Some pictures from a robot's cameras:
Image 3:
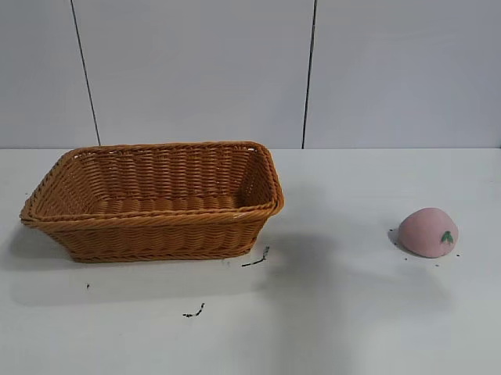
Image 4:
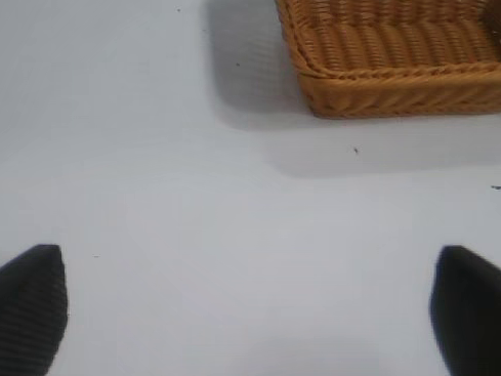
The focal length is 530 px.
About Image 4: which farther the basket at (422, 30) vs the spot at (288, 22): The basket at (422, 30).
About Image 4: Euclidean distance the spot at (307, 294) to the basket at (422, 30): 11.5 inches.
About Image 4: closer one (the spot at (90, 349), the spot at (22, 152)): The spot at (90, 349).
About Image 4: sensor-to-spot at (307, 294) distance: 13.8 inches.
